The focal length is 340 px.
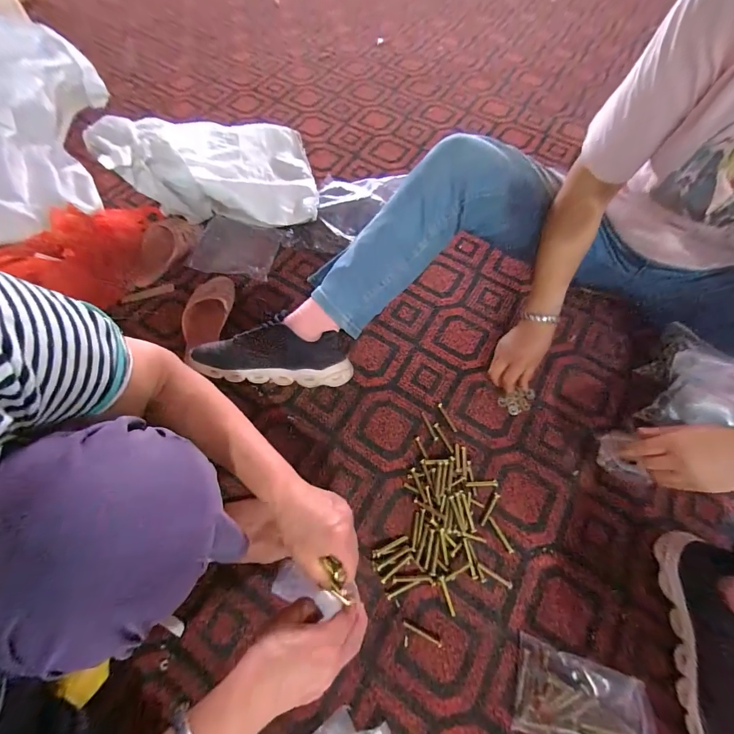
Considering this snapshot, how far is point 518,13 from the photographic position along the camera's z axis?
129.8 cm

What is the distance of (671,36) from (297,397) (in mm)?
671

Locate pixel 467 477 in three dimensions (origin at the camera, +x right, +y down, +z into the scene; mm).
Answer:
(156, 172, 533)

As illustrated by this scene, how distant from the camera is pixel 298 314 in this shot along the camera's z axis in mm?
543

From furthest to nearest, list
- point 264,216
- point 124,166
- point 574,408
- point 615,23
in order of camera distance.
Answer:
1. point 615,23
2. point 264,216
3. point 574,408
4. point 124,166

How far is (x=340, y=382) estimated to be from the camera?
564 mm

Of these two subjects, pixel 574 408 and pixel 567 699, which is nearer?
pixel 567 699

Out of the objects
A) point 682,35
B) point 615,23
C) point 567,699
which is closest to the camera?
point 682,35

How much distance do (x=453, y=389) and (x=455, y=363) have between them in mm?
53

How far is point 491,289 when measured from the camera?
710mm

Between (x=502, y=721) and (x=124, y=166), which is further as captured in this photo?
(x=124, y=166)

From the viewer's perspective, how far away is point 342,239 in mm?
726

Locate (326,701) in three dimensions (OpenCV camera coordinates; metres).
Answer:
(-0.050, 0.412, 0.422)

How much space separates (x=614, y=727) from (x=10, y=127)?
1.32m

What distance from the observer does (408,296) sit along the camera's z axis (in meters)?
0.70

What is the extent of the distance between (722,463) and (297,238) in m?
0.75

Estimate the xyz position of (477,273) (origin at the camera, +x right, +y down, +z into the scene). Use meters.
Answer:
(0.239, -0.202, 0.737)

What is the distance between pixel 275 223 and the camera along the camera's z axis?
0.68 metres

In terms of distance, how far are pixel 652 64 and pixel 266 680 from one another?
76.6 cm

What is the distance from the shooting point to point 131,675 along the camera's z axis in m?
0.42

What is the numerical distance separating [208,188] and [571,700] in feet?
3.07

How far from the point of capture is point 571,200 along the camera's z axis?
54.3 centimetres
